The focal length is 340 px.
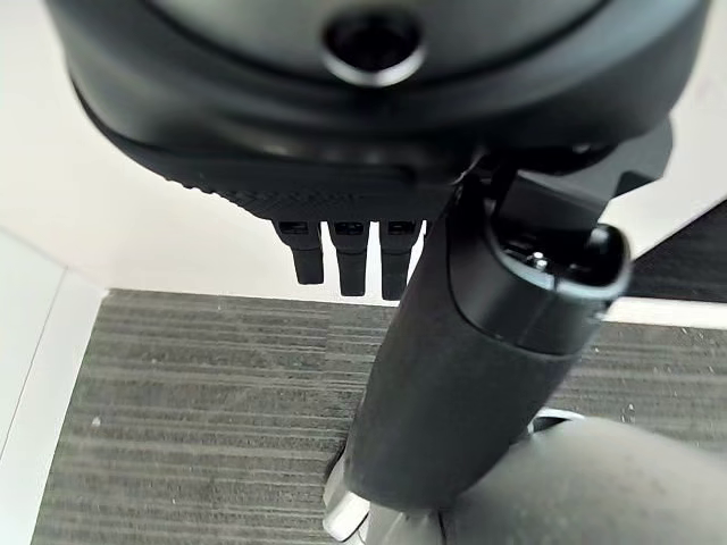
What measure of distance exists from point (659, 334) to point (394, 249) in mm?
788

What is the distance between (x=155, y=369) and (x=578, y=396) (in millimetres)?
773

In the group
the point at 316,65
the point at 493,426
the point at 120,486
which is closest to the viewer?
the point at 316,65

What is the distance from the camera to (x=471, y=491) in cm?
9.8

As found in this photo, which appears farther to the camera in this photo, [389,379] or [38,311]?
[38,311]

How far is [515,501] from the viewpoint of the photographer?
9.1cm

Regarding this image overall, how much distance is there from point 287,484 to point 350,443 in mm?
550

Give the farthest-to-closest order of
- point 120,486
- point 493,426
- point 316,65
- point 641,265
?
point 120,486
point 641,265
point 493,426
point 316,65

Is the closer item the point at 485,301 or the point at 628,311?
the point at 485,301

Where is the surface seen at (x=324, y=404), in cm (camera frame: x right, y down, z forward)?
(-10.0, 21.1, 61.4)

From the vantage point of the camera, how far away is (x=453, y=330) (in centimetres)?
6.8

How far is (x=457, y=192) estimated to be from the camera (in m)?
0.07

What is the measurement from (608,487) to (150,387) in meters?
0.71

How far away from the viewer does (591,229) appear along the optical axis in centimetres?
6.0

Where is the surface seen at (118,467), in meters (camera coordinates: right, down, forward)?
(-0.432, 0.299, 0.568)

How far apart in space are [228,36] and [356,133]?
0.02 meters

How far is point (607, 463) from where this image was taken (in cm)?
8.9

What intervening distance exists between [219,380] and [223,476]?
155mm

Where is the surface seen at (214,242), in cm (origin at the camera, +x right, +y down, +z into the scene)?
(-22.4, -5.8, 46.6)

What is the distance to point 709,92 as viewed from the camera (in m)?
0.21

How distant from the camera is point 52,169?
33.5 cm

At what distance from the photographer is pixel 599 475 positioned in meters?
0.09
